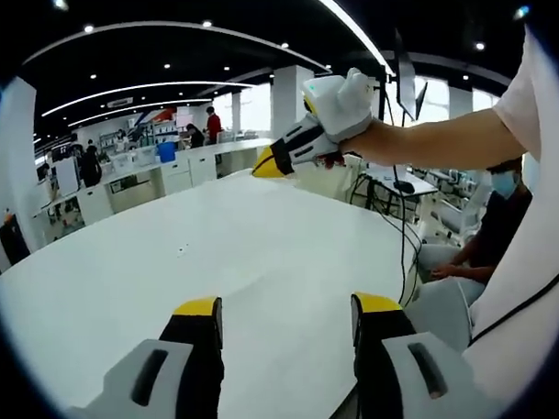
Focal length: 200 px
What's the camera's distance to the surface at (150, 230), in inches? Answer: roughly 26.3 inches
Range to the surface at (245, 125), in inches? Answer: roughly 225.1 inches
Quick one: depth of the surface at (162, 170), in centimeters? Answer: roughly 217.3 centimeters
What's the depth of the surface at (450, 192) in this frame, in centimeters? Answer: roughly 267.4 centimeters
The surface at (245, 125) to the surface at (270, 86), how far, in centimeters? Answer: roughly 150.7 centimeters
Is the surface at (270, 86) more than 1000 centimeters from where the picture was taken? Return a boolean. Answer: false
